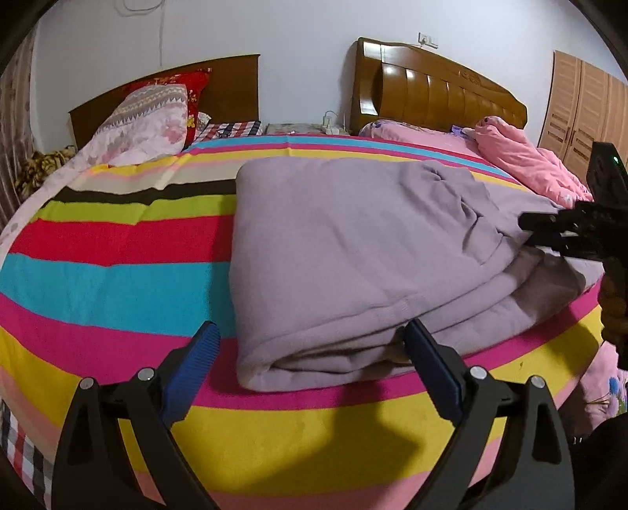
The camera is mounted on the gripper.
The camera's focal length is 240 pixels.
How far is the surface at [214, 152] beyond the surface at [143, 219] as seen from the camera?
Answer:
approx. 16.1 centimeters
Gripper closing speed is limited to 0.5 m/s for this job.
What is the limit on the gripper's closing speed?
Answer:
0.5 m/s
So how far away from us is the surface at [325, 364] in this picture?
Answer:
approx. 11.6 centimeters
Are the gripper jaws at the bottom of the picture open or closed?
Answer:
Open
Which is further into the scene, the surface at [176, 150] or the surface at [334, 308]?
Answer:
the surface at [176, 150]
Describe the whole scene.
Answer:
A bedroom is seen from a gripper camera, with a multicoloured striped cover spread over a bed and a grey cloth lying on it. Wooden headboards, pillows and bedding are at the back against a white wall, with a louvred wooden door or cupboard at the right. Black gripper jaws with blue pads reach in from the bottom, and another black gripper is at the right edge.
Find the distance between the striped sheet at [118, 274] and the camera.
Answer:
approx. 16.4 centimeters
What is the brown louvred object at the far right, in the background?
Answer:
Wooden louvred doors
